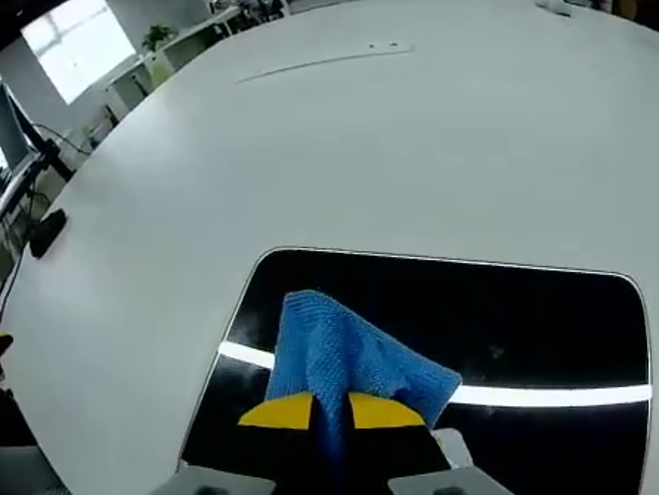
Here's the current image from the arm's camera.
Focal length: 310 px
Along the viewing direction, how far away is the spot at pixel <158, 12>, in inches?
Around 141.8 inches.
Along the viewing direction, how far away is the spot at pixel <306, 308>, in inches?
Around 5.0 inches.
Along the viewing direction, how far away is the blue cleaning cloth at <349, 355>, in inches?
Around 4.4 inches.
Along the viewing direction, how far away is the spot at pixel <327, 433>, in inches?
Around 3.4 inches.
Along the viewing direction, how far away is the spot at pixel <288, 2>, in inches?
Around 64.4 inches.
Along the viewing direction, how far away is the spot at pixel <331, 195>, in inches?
Around 8.7 inches.
